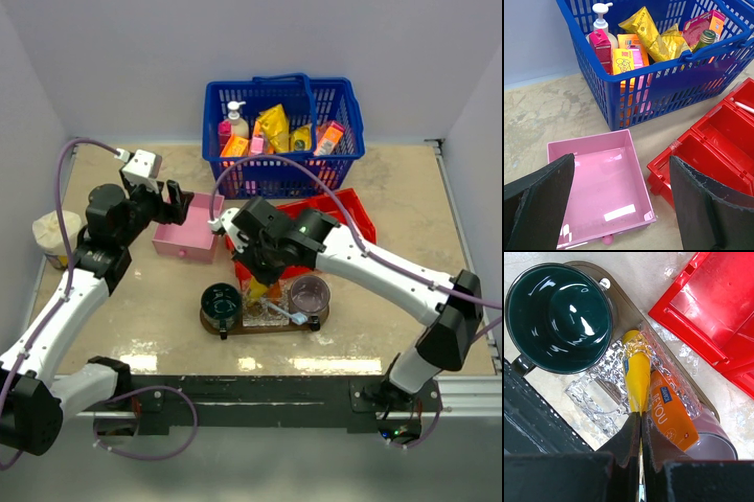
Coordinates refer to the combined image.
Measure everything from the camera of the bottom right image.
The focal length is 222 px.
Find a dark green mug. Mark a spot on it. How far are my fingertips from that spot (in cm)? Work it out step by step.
Where the fingertips would meet: pixel (641, 416), depth ≈ 14.9 cm
Dark green mug: pixel (560, 316), depth ≈ 25.1 cm
Ahead = object depth − fingertip depth = 25.1 − 14.9 = 10.2 cm
Right of the fingertips ≈ -9.3 cm
Down from the fingertips ≈ -10.2 cm
Straight-line distance = √(ahead² + right² + down²) = √(10.2² + (-9.3)² + (-10.2)²) = 17.2 cm
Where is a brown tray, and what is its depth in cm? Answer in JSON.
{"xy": [626, 303], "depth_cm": 25.6}
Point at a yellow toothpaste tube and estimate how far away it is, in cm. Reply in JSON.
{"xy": [638, 378], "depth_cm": 15.9}
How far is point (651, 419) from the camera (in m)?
0.126
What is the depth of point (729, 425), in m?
0.351
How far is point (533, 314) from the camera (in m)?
0.211
